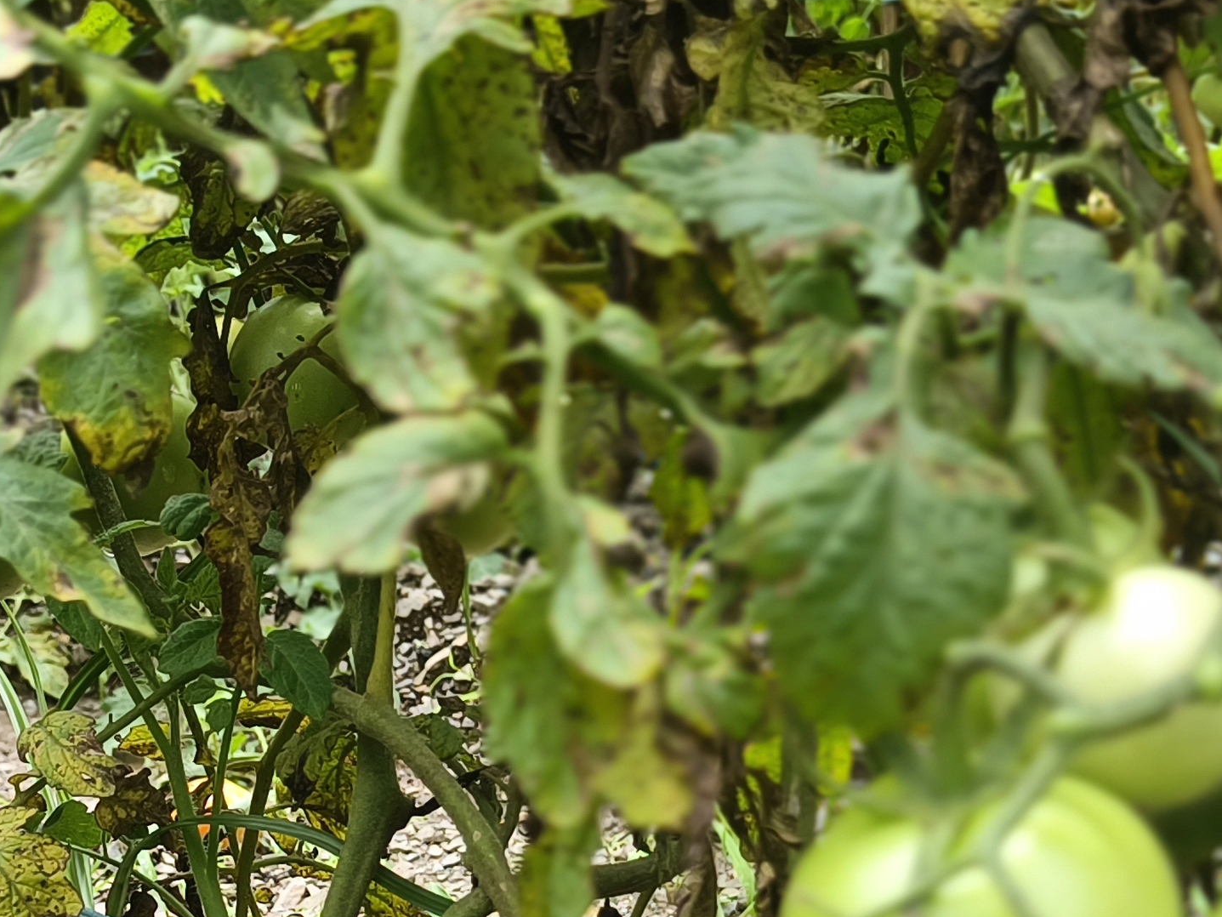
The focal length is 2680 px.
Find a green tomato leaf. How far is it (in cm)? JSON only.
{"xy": [870, 557], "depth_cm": 39.6}
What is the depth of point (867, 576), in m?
0.397
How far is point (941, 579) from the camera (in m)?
0.395
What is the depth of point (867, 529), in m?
0.396
